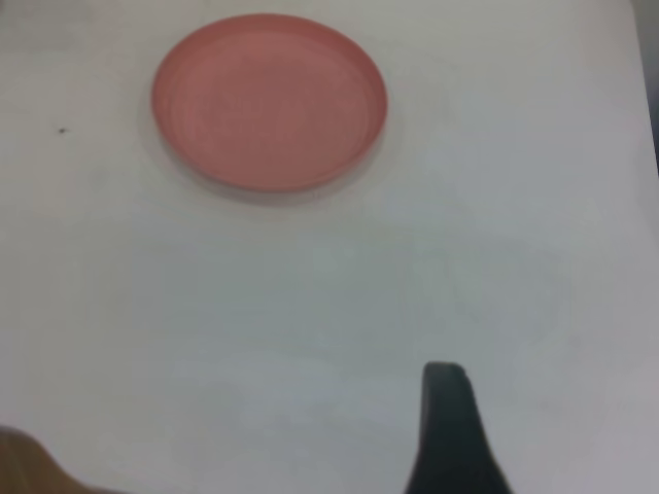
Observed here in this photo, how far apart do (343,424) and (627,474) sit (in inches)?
7.60

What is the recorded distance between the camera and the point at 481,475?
3.42 inches

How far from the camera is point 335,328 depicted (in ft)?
1.516

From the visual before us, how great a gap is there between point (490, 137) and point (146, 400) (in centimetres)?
36.8

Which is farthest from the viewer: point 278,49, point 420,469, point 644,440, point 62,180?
point 278,49

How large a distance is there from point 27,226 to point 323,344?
0.246 meters

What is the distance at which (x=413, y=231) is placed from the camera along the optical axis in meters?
0.511

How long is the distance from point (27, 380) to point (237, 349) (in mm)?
141

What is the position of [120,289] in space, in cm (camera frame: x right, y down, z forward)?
(-15.0, 2.8, 46.5)

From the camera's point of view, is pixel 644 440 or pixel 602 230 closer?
pixel 644 440

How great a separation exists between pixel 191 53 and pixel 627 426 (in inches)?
18.64

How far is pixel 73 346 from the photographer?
441mm

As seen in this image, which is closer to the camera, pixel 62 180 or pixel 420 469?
pixel 420 469

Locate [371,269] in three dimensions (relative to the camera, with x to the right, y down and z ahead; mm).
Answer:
(37, 13, 490)

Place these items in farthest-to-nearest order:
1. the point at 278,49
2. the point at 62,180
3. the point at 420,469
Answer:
the point at 278,49
the point at 62,180
the point at 420,469

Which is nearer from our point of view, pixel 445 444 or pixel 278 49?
pixel 445 444

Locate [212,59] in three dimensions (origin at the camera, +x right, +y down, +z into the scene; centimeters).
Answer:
(-10.3, -18.0, 58.6)

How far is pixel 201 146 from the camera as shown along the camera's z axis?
53.4 cm

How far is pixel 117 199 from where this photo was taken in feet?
1.658

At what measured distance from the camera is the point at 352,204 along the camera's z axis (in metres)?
0.520

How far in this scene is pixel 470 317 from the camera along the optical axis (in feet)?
1.557

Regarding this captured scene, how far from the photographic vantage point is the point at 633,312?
0.487m

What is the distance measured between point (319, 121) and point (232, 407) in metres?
0.265
